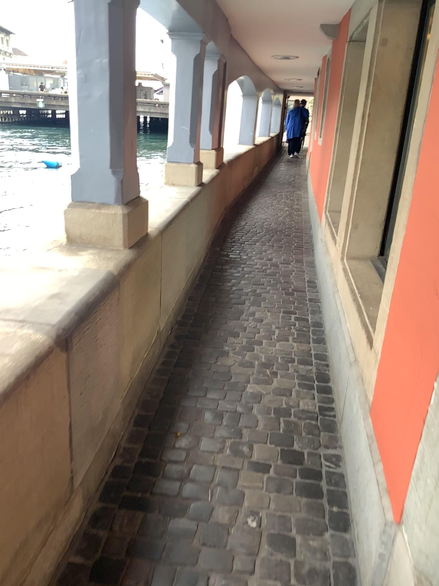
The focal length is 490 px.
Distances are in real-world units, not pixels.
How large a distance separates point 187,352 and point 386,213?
133cm

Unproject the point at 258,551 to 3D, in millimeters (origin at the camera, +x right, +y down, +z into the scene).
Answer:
(127, 847, 1554)

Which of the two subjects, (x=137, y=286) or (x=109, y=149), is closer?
(x=109, y=149)

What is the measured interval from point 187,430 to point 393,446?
3.42ft

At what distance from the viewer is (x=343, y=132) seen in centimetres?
398

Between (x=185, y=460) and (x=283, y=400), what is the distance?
0.64 metres

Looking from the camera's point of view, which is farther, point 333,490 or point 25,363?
point 333,490

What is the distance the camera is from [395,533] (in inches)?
47.1

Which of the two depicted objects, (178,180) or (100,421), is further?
(178,180)

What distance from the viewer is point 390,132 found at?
2.59m

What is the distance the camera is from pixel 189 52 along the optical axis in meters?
3.65

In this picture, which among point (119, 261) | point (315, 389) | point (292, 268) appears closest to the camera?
point (119, 261)

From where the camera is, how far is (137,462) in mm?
1922

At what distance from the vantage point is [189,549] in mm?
1542

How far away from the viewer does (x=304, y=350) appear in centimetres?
288

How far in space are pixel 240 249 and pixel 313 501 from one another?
126 inches

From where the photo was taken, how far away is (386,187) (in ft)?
8.51

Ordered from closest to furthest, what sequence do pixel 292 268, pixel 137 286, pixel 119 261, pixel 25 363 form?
pixel 25 363 → pixel 119 261 → pixel 137 286 → pixel 292 268

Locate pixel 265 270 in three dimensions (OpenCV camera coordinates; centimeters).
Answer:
(40, -14, 420)

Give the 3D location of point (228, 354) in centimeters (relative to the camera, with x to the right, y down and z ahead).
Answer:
(6, 39, 279)

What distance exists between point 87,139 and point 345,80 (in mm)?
2842

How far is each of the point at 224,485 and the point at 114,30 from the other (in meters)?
1.75

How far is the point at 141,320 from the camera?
2.40 meters
